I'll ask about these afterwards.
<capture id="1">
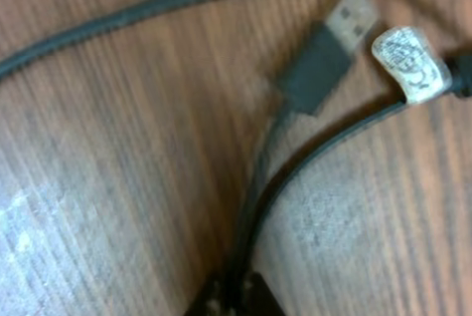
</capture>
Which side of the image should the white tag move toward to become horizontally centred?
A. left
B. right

A

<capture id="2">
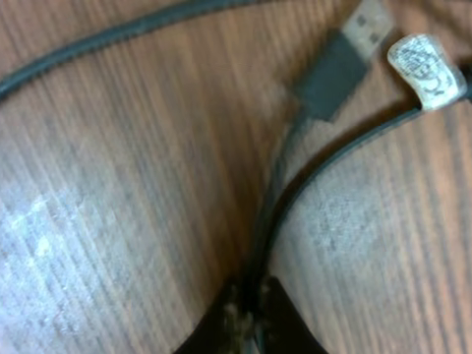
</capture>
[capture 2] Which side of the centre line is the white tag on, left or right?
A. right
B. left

A

